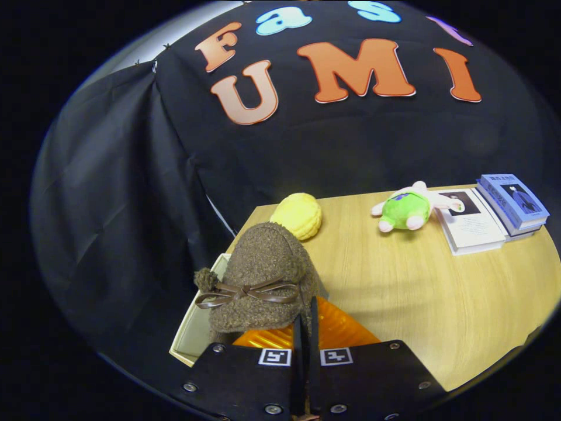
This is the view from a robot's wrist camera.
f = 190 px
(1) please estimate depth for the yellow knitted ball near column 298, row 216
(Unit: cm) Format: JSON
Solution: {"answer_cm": 52.2}
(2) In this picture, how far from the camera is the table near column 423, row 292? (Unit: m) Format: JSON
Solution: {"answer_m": 0.273}
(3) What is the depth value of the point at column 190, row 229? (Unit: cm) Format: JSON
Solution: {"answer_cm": 93.3}
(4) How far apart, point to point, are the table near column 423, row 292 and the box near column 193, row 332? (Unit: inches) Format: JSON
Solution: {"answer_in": 18.3}
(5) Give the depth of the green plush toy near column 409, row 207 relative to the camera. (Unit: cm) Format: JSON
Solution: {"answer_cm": 36.7}
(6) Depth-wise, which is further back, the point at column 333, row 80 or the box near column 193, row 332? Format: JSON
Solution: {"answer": "point at column 333, row 80"}
